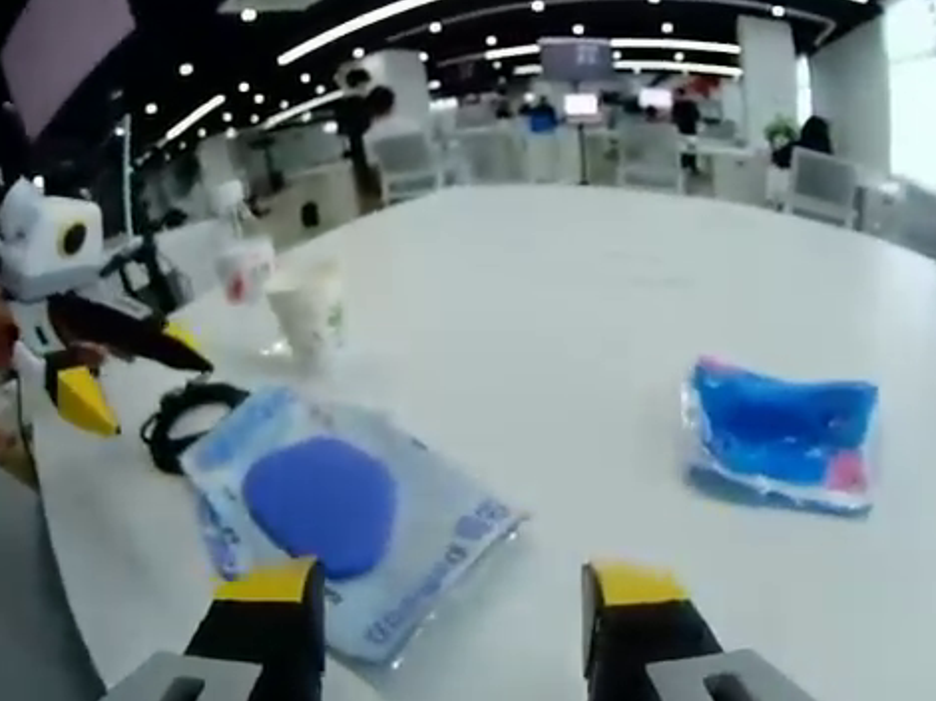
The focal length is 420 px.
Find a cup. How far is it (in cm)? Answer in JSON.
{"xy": [305, 295], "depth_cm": 32.4}
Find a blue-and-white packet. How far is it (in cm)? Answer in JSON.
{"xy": [451, 518], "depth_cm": 19.7}
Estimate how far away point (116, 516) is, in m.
0.233
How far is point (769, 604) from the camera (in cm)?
13.0
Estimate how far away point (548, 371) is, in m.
0.309
